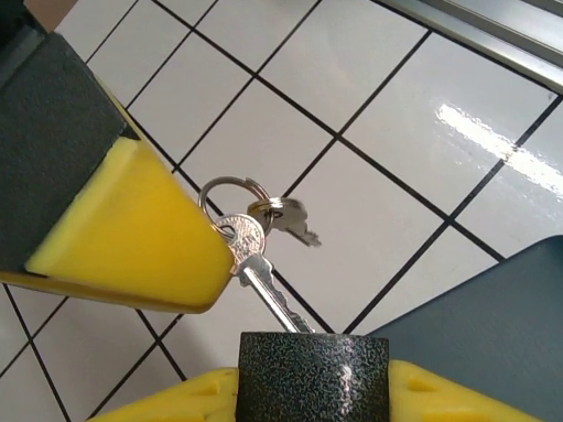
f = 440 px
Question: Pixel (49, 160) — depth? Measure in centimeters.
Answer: 9.2 cm

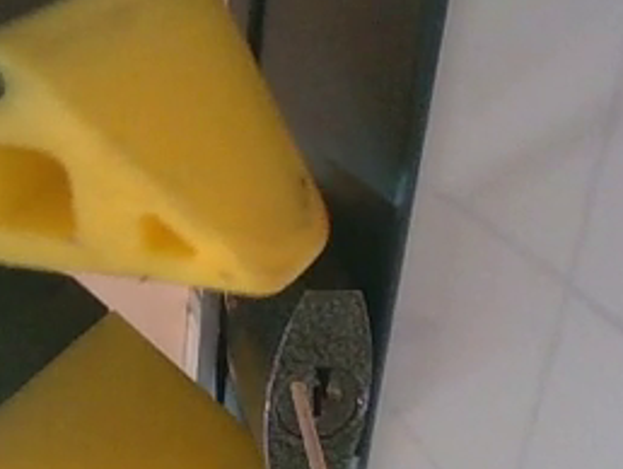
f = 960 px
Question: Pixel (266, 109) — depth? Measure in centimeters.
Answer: 11.0 cm

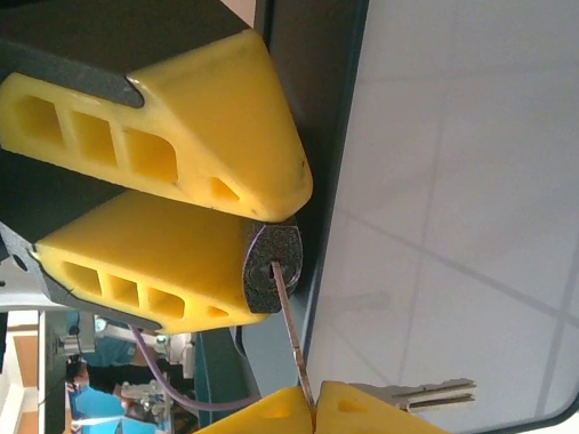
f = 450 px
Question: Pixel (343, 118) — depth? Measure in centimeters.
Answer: 9.5 cm

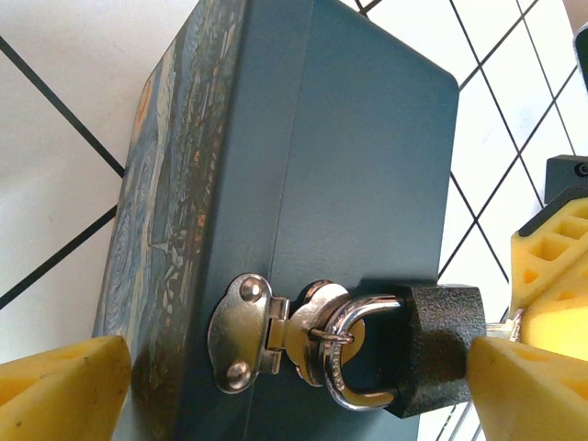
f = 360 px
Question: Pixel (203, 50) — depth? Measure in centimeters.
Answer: 9.6 cm

